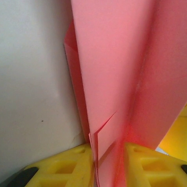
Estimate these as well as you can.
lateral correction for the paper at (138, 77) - Right
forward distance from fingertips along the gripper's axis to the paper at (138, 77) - 12 mm
